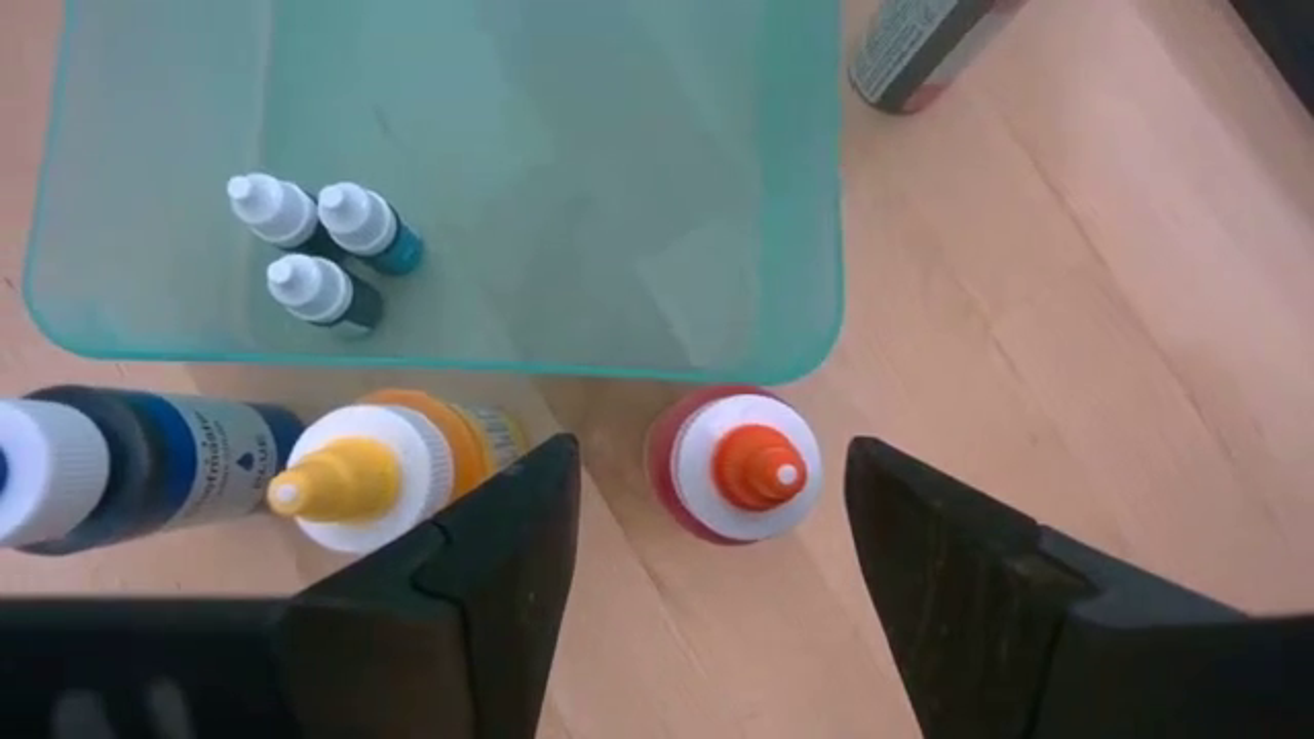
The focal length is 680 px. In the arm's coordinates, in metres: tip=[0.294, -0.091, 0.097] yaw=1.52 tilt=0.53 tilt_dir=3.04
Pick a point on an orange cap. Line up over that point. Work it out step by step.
Orange cap: at (733, 471)
Spot straight below the gripper: (709, 483)
Offset right in the image ≈ 0.004 m
Offset up in the image ≈ 0.002 m
Image right, in the arm's axes = (cos(yaw), sin(yaw)) = (cos(1.52), sin(1.52)) = (0.051, 0.999)
Image up, in the arm's axes = (-sin(yaw), cos(yaw)) = (-0.999, 0.051)
Move = offset right × image right + offset up × image up = 0.004 × (0.051, 0.999) + 0.002 × (-0.999, 0.051) = (-0.002, 0.004) m
New position = tip + move = (0.294, -0.091) + (-0.002, 0.004) = (0.292, -0.087) m
Length of the move = √((-0.002)² + 0.004²) = 0.004 m
Lined up to begin with (within 0.02 m)? 0.004 < 0.02, so yes
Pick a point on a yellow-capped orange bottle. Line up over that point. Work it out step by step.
Yellow-capped orange bottle: at (380, 471)
Spot straight below the gripper: (709, 483)
Offset right in the image ≈ -0.057 m
Offset up in the image ≈ 0.002 m
Image right, in the arm's axes = (cos(yaw), sin(yaw)) = (cos(1.52), sin(1.52)) = (0.051, 0.999)
Image up, in the arm's axes = (-sin(yaw), cos(yaw)) = (-0.999, 0.051)
Move = offset right × image right + offset up × image up = -0.057 × (0.051, 0.999) + 0.002 × (-0.999, 0.051) = (-0.005, -0.057) m
New position = tip + move = (0.294, -0.091) + (-0.005, -0.057) = (0.289, -0.148) m
Length of the move = √((-0.005)² + (-0.057)²) = 0.057 m
Lined up to begin with (within 0.02 m)? 0.057 ≥ 0.02, so no
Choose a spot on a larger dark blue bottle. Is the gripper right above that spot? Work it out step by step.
Larger dark blue bottle: at (124, 471)
Spot straight below the gripper: (709, 483)
Offset right in the image ≈ -0.118 m
Offset up in the image ≈ 0.002 m
Image right, in the arm's axes = (cos(yaw), sin(yaw)) = (cos(1.52), sin(1.52)) = (0.051, 0.999)
Image up, in the arm's axes = (-sin(yaw), cos(yaw)) = (-0.999, 0.051)
Move = offset right × image right + offset up × image up = -0.118 × (0.051, 0.999) + 0.002 × (-0.999, 0.051) = (-0.008, -0.118) m
New position = tip + move = (0.294, -0.091) + (-0.008, -0.118) = (0.286, -0.209) m
Length of the move = √((-0.008)² + (-0.118)²) = 0.118 m
Lined up (within 0.02 m)? 0.118 ≥ 0.02, so no
